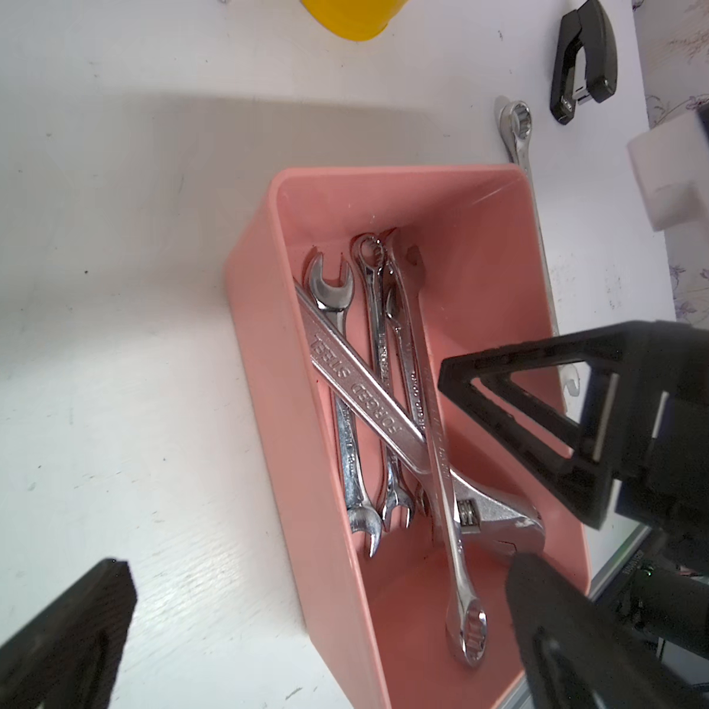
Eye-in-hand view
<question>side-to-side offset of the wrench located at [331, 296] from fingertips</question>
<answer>Right by 4 millimetres.</answer>
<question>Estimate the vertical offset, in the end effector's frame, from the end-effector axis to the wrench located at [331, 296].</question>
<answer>Up by 7 millimetres.</answer>
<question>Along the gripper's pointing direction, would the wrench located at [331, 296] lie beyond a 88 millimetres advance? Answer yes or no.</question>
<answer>Yes.</answer>
